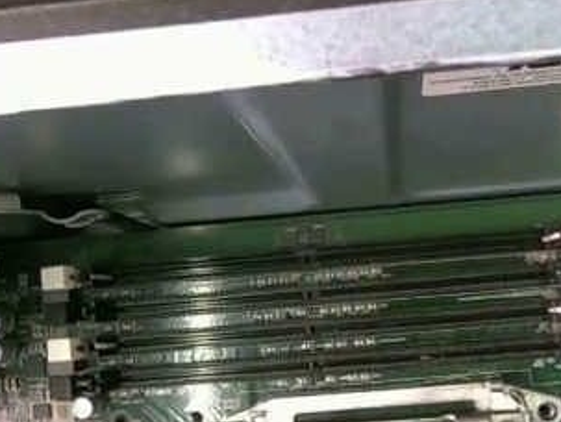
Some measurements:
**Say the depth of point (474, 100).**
11.9 cm

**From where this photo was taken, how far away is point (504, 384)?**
20.0 cm

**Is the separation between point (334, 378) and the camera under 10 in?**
Yes

